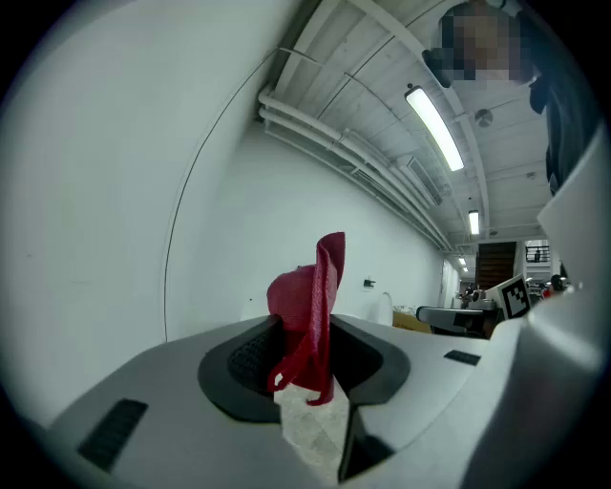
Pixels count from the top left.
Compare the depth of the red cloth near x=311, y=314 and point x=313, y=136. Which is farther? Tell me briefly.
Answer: Looking at the red cloth near x=311, y=314 and point x=313, y=136, the one further back is point x=313, y=136.
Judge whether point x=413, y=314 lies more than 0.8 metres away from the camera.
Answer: Yep.
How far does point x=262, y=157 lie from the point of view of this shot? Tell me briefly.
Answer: The estimated depth of point x=262, y=157 from the camera is 1.46 metres.
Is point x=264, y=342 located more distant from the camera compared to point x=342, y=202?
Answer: Nope.
